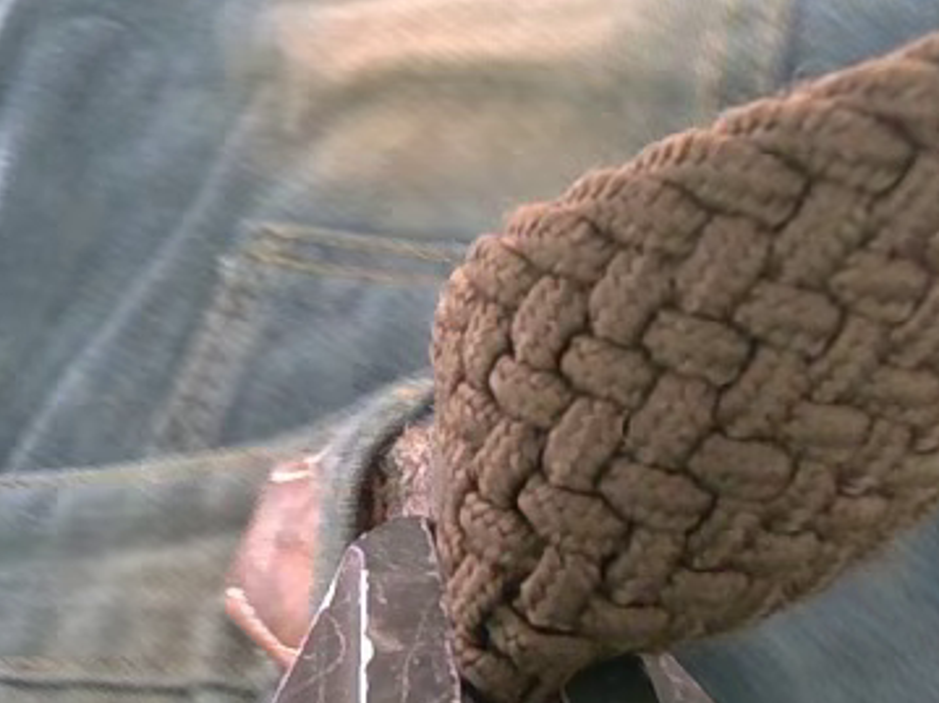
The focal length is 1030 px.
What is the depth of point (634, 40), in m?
0.176
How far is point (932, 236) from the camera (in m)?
0.058
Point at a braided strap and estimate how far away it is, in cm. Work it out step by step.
Position in the image: (720, 367)
Opposite edges: (756, 106), (931, 506)
Size in pixels = sqrt((931 - 756)**2 + (506 - 106)**2) = 437 px
Actual size ~ 2.7 cm
Distance from the camera = focal length * actual size / size in pixels = 1030 * 2.7 / 437 = 6.4 cm
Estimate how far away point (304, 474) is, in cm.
16.2
